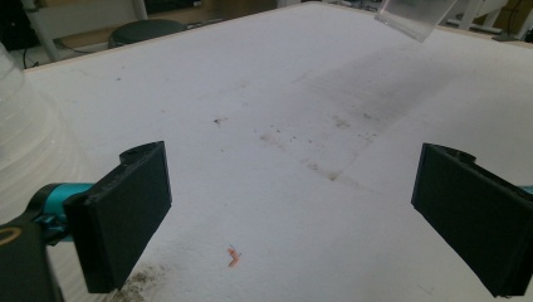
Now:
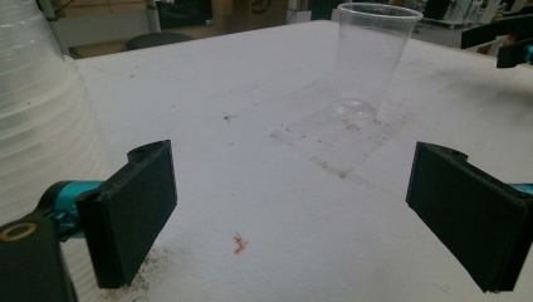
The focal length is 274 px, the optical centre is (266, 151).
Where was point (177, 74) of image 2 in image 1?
[165, 74]
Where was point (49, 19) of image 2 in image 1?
[29, 10]
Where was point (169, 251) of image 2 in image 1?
[165, 267]
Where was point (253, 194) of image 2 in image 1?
[245, 203]
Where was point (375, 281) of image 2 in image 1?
[363, 287]
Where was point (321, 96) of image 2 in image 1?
[311, 91]
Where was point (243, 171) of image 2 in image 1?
[234, 179]
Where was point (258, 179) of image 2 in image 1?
[249, 186]
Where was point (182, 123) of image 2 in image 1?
[173, 130]
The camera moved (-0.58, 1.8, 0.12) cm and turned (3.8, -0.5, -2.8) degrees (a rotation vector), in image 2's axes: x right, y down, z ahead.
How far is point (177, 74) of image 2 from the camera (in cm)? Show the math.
Same point in image 1: (165, 74)
Lens distortion: small
Corrected for the turn = (165, 74) rotated by (-3.8, 0.5, 2.8) degrees = (173, 89)
Shift in y = 89 - 74 = 15 px
Pixels from centre = 89 - 151 = -62 px
Depth = (focal length · move down - pixels from centre · move ahead) / shift = (274 · 1.8 - (-62) · 0.12) / 15 = (493.2 - (-7.44)) / 15 = 500.64 / 15 = 33.4 cm
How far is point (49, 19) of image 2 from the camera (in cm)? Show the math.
Same point in image 1: (29, 10)
Lens distortion: small
Corrected for the turn = (29, 10) rotated by (-3.8, 0.5, 2.8) degrees = (47, 22)
Shift in y = 22 - 19 = 3 px, too small to triangulate
Estimated depth ≈ 137.1 cm
